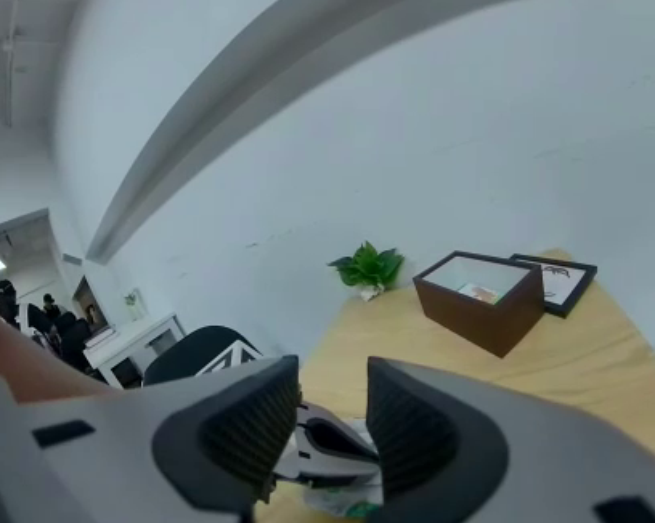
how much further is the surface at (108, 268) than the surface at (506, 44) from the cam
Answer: Around 1.617 m
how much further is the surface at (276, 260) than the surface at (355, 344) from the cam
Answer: Around 0.323 m
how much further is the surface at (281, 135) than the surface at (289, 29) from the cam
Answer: Around 0.196 m
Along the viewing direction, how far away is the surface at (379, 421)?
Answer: Around 0.099 m
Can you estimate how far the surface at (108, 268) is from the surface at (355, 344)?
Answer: Around 2.651 m
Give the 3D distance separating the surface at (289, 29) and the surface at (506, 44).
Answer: Around 0.521 m
